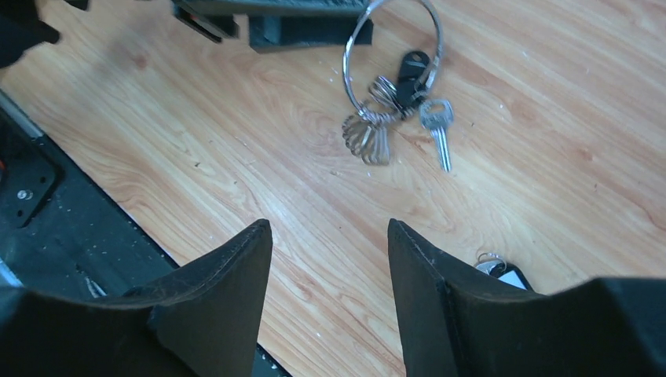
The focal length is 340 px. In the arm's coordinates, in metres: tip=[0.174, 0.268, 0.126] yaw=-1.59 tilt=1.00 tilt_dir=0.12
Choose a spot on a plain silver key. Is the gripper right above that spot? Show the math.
Plain silver key: pixel (440, 129)
Spot straight below the gripper: (354, 224)
Error right in the picture ≈ 0.065 m
Error up in the picture ≈ 0.069 m
Picture right, in the arm's axes = (cos(yaw), sin(yaw)) = (cos(-1.59), sin(-1.59)) = (-0.019, -1.000)
Picture up, in the arm's axes = (-sin(yaw), cos(yaw)) = (1.000, -0.019)
Move = error right × picture right + error up × picture up = 0.065 × (-0.019, -1.000) + 0.069 × (1.000, -0.019) = (0.068, -0.066) m
Target = tip + move = (0.174, 0.268) + (0.068, -0.066) = (0.242, 0.202) m
Length of the move = √(0.068² + (-0.066)²) = 0.095 m
Lined up (within 0.02 m)? 0.095 ≥ 0.02, so no
